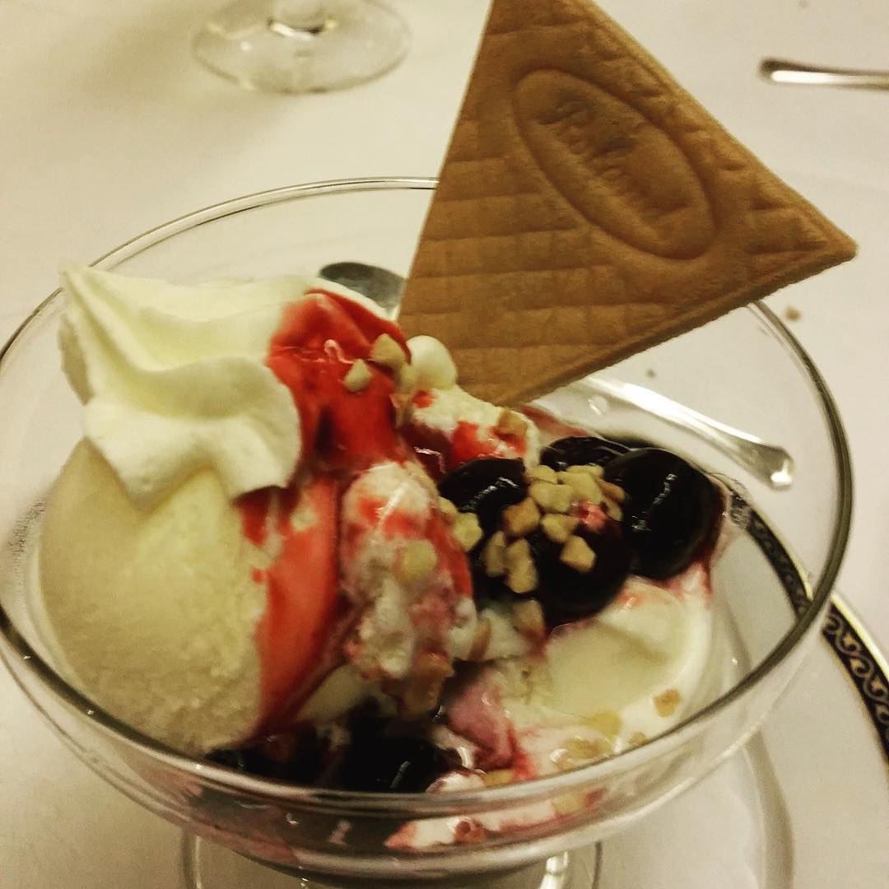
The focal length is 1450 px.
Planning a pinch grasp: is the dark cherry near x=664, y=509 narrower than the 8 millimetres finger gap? Nope
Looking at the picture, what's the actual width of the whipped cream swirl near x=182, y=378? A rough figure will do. Approx. 38 millimetres
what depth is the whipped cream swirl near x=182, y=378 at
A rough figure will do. Approx. 198 millimetres
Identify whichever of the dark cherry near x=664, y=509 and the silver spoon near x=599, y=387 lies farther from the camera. The silver spoon
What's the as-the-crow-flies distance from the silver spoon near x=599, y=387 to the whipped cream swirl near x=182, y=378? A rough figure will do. Approx. 115 millimetres
